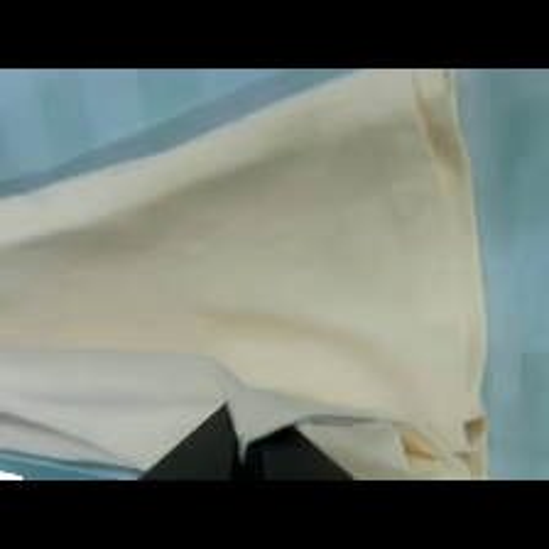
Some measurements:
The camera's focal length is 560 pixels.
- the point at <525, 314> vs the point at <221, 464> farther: the point at <525, 314>
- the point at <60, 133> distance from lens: 322 mm
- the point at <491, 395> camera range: 225 mm
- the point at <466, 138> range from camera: 208 mm
